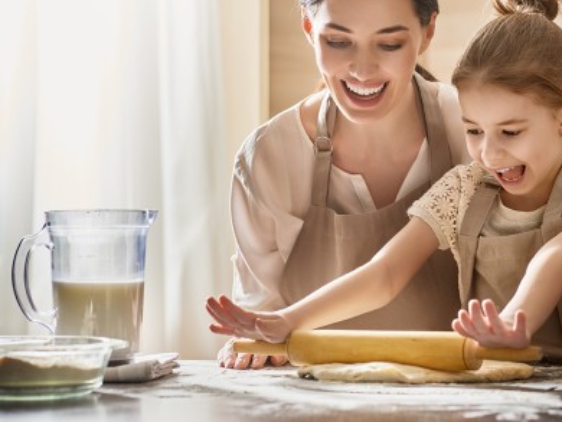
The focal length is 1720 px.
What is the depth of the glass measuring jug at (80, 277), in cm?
193.4
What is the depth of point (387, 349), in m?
1.954
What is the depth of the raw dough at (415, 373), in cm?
191.1
